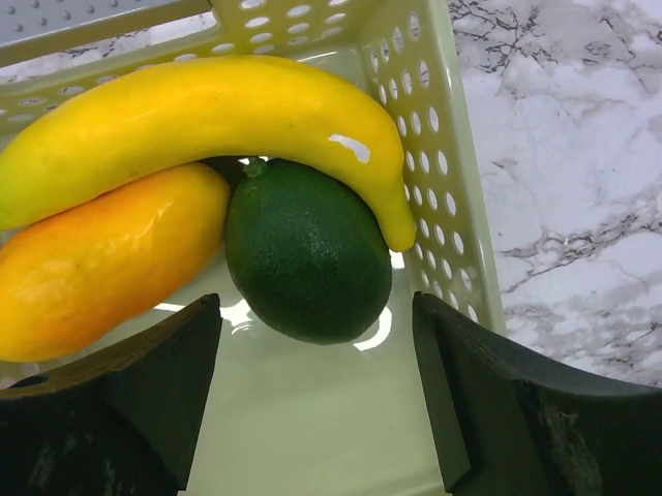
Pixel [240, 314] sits 8.5 inches from the camera.
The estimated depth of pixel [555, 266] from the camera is 9.2 inches.
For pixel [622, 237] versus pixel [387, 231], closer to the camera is pixel [387, 231].
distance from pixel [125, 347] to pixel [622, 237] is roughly 10.3 inches
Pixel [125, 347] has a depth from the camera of 3.7 inches.
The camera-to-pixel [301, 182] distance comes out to 5.7 inches.
